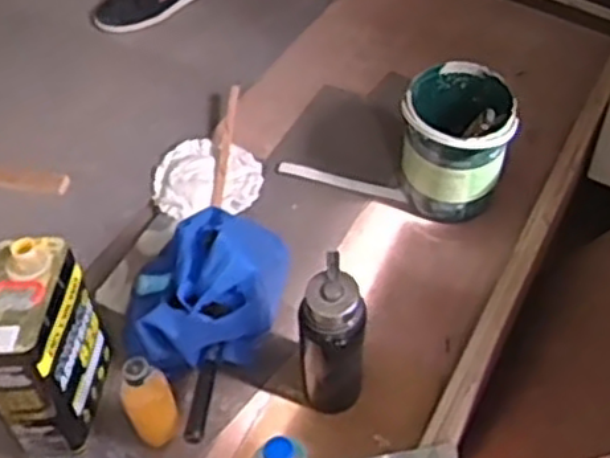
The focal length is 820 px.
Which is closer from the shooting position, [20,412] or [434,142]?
[20,412]

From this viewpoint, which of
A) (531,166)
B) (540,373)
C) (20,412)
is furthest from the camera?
(531,166)

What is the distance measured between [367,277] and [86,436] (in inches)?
17.90

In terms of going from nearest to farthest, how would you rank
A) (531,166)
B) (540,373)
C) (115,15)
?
(540,373) < (531,166) < (115,15)

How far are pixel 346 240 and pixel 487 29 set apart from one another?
54.5cm

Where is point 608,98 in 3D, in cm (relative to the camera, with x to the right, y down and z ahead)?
(50.5, -21.4, 128.6)

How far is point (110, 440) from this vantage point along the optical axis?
3.863ft

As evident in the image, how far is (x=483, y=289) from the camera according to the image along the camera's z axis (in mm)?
1267

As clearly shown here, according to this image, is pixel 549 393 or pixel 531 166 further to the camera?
pixel 531 166

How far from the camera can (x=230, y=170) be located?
1.360 metres

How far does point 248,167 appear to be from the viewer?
1361 millimetres

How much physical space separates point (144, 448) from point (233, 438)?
114mm

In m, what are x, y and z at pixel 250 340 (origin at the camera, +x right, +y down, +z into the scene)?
(-0.066, 0.149, 1.171)

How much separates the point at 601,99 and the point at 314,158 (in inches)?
19.71

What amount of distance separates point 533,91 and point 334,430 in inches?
29.76

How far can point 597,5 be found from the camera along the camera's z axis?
4.895ft

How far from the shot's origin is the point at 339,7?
168.2cm

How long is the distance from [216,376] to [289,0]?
86.8cm

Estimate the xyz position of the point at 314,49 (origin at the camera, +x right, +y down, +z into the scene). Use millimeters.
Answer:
(24, -384, 1728)

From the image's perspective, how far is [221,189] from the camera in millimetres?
1356

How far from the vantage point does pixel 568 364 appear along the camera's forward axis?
3.662ft

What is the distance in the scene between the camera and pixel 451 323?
1.236m

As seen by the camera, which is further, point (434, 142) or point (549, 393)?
point (434, 142)
